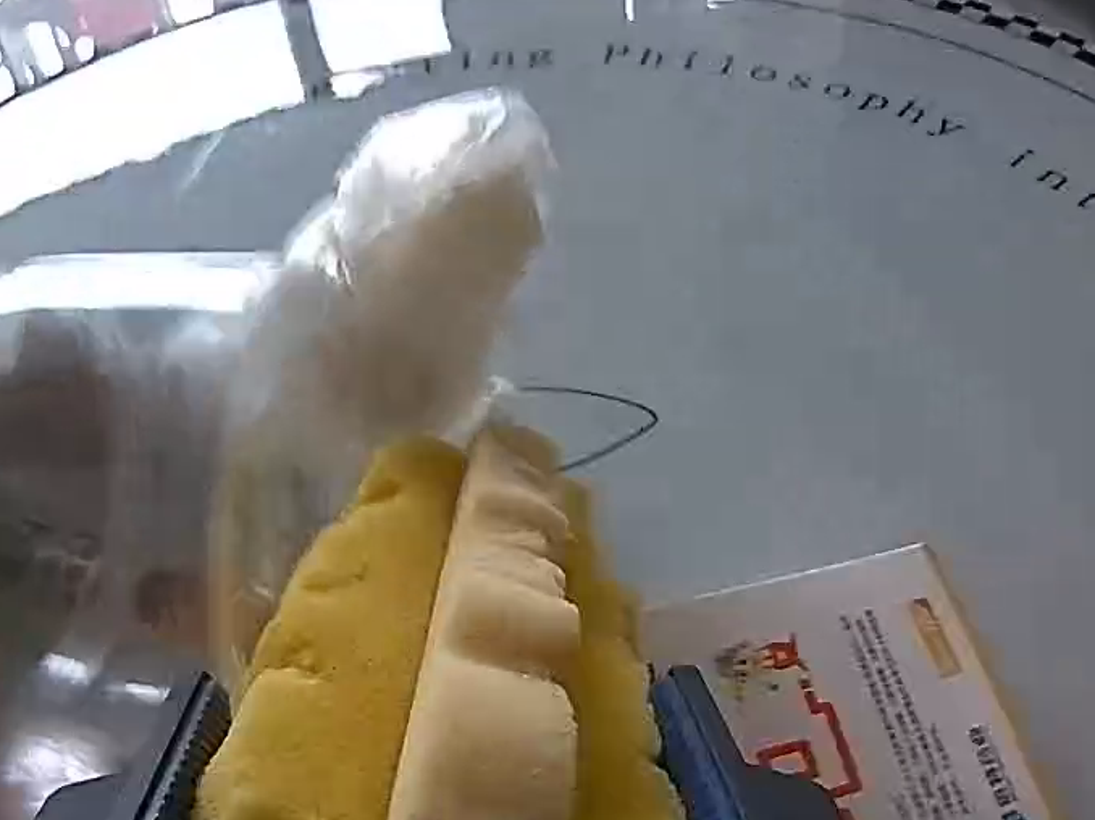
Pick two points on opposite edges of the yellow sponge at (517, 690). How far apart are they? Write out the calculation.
Physical size ≈ 1.7 cm
Edge pixels: (417, 672), (573, 700)
Apparent size = √((573 - 417)² + (700 - 672)²) = 158 px
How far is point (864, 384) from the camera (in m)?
0.26
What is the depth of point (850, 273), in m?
0.29
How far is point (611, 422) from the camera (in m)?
0.26
